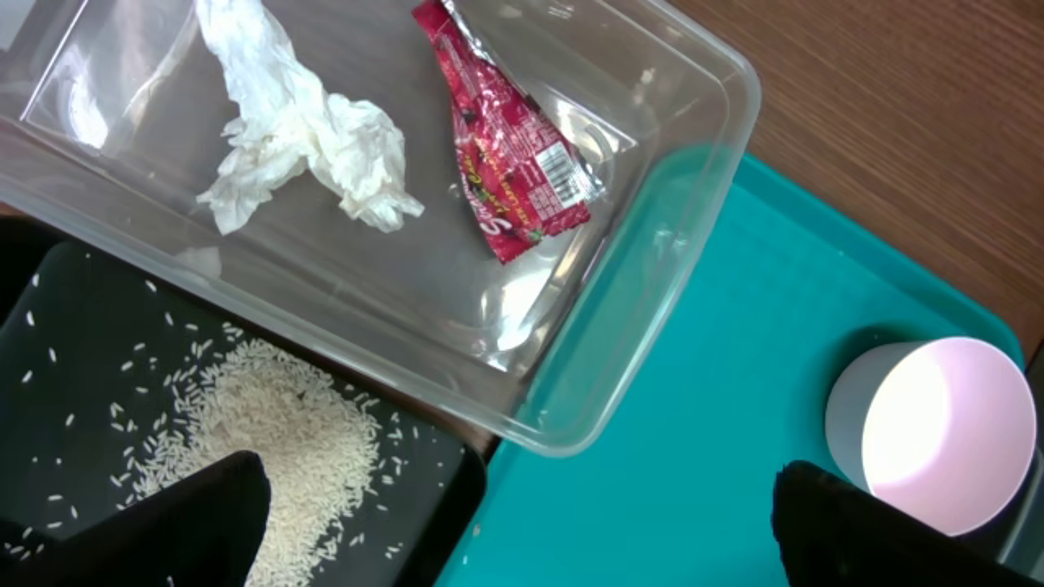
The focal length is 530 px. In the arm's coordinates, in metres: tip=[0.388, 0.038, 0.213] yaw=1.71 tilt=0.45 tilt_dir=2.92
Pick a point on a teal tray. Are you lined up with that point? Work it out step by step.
Teal tray: pixel (640, 512)
Spot straight below the gripper: (457, 338)
Error right in the image ≈ 0.117 m
Error up in the image ≈ -0.112 m
Image right, in the arm's axes = (cos(yaw), sin(yaw)) = (cos(1.71), sin(1.71)) = (-0.139, 0.990)
Image up, in the arm's axes = (-sin(yaw), cos(yaw)) = (-0.990, -0.139)
Move = error right × image right + error up × image up = 0.117 × (-0.139, 0.990) + (-0.112) × (-0.990, -0.139) = (0.095, 0.131) m
Target = tip + move = (0.388, 0.038) + (0.095, 0.131) = (0.483, 0.169) m
Distance to move = √(0.095² + 0.131²) = 0.162 m
Lined up (within 0.02 m)? 0.162 ≥ 0.02, so no
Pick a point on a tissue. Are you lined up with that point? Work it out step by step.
Tissue: pixel (302, 129)
Spot straight below the gripper: (457, 338)
Error right in the image ≈ -0.074 m
Error up in the image ≈ 0.103 m
Image right, in the arm's axes = (cos(yaw), sin(yaw)) = (cos(1.71), sin(1.71)) = (-0.139, 0.990)
Image up, in the arm's axes = (-sin(yaw), cos(yaw)) = (-0.990, -0.139)
Move = error right × image right + error up × image up = -0.074 × (-0.139, 0.990) + 0.103 × (-0.990, -0.139) = (-0.092, -0.088) m
Target = tip + move = (0.388, 0.038) + (-0.092, -0.088) = (0.296, -0.050) m
Distance to move = √((-0.092)² + (-0.088)²) = 0.127 m
Lined up (within 0.02 m)? 0.127 ≥ 0.02, so no
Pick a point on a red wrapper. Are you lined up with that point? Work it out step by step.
Red wrapper: pixel (530, 181)
Spot straight below the gripper: (457, 338)
Error right in the image ≈ 0.037 m
Error up in the image ≈ 0.088 m
Image right, in the arm's axes = (cos(yaw), sin(yaw)) = (cos(1.71), sin(1.71)) = (-0.139, 0.990)
Image up, in the arm's axes = (-sin(yaw), cos(yaw)) = (-0.990, -0.139)
Move = error right × image right + error up × image up = 0.037 × (-0.139, 0.990) + 0.088 × (-0.990, -0.139) = (-0.092, 0.024) m
Target = tip + move = (0.388, 0.038) + (-0.092, 0.024) = (0.296, 0.062) m
Distance to move = √((-0.092)² + 0.024²) = 0.095 m
Lined up (within 0.02 m)? 0.095 ≥ 0.02, so no
